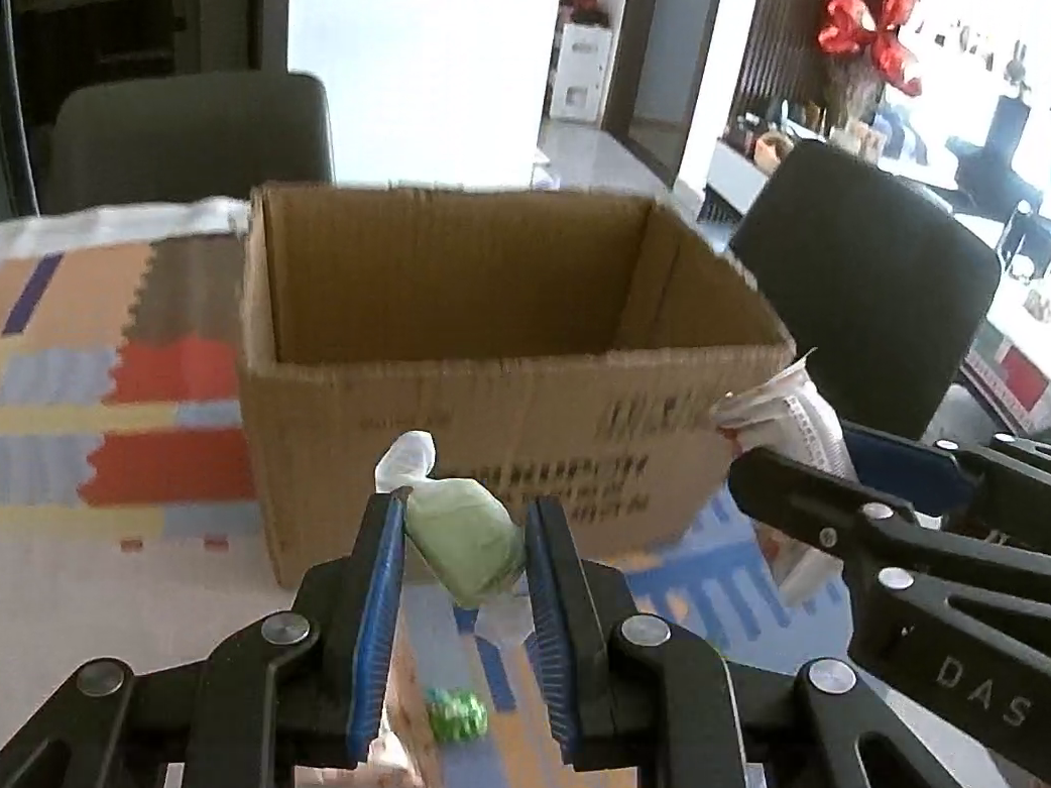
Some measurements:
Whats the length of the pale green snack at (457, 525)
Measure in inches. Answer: Approximately 1.0 in
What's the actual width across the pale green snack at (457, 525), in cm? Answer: Approximately 1.8 cm
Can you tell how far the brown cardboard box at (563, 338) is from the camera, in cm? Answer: Approximately 40.2 cm
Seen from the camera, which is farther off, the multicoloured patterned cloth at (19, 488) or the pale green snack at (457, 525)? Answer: The multicoloured patterned cloth
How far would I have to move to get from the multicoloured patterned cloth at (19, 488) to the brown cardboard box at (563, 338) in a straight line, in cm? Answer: Approximately 36.5 cm
